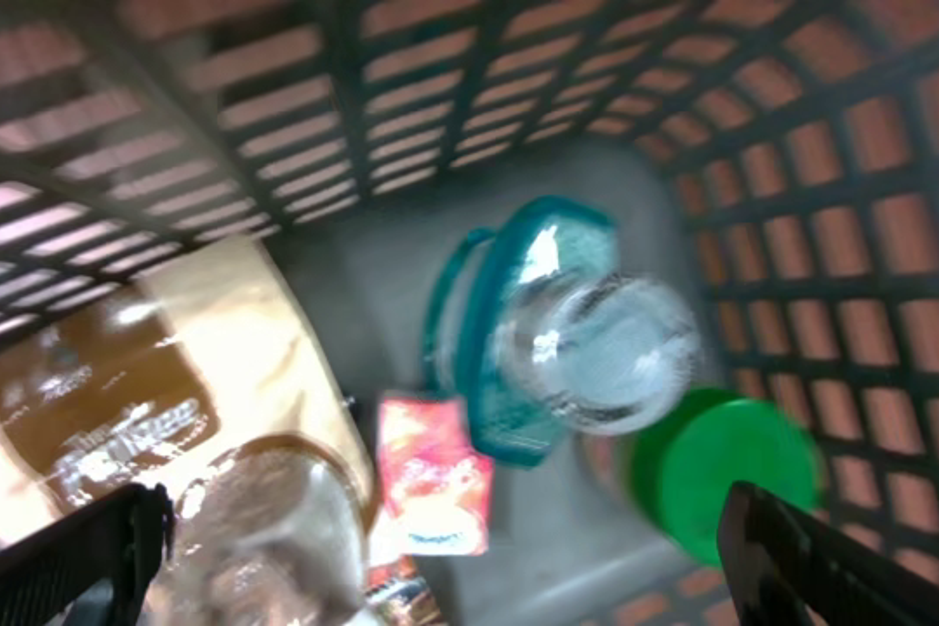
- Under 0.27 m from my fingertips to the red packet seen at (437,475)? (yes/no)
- Yes
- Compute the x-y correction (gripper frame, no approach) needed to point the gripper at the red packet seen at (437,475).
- Left 0.001 m, down 0.101 m
